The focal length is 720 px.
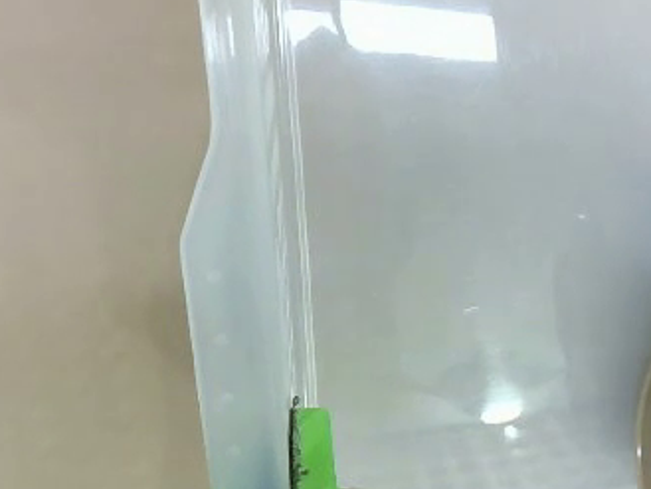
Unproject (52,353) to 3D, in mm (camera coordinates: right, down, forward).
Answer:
(-88, 35, 219)

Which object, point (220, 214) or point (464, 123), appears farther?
point (464, 123)

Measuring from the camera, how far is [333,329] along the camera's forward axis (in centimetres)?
22.0

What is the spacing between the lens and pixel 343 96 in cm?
19.9

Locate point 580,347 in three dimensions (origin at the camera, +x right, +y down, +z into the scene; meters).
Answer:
(0.086, 0.034, 0.229)

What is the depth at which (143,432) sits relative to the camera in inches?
8.98

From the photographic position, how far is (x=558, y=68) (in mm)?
203

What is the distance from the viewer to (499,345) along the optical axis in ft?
0.743

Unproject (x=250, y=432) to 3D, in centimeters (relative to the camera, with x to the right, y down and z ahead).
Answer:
(-1.2, 3.0, 11.1)

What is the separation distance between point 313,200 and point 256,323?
10.3 cm

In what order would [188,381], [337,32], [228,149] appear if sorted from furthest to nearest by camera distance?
[188,381] → [337,32] → [228,149]

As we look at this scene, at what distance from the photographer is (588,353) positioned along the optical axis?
23.0 centimetres

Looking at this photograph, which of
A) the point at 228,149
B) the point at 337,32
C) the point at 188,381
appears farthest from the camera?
the point at 188,381

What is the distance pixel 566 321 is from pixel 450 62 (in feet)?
0.303

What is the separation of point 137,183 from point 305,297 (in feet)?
0.199

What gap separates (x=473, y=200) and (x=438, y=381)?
59 millimetres

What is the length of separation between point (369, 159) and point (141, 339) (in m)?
0.089

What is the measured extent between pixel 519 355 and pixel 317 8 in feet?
0.412

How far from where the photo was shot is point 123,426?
0.746 feet

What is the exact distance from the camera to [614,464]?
0.238 metres

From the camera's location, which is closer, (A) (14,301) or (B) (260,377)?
(B) (260,377)

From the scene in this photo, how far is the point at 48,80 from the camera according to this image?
0.192 meters

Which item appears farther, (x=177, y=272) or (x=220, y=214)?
(x=177, y=272)
